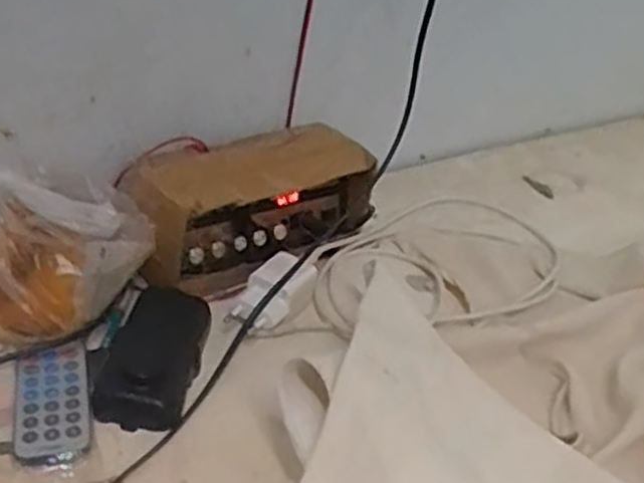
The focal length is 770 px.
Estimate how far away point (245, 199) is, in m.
0.522
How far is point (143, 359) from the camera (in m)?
0.455
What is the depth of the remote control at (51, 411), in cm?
42.5
